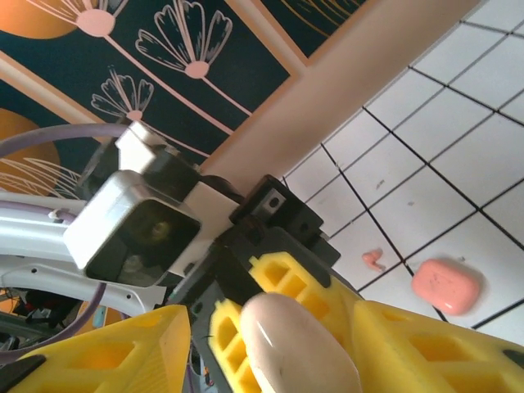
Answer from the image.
Operator: Can you say whether the salmon-pink charging case at (444,286) must move left to come in line with the gripper, which is not moving? Reply YES or NO.
Robot: YES
Operator: Moving forward 10 centimeters, would the gripper's fingertips stop short of the salmon-pink charging case at (444,286)? Reply YES or NO.
Robot: YES
Operator: To get to the salmon-pink charging case at (444,286) in this view, which way must the lid slide, left or right?
Robot: right
Operator: Would you say the lid is closer to the viewer than the salmon-pink charging case at (444,286), or farther from the viewer?
Robot: closer
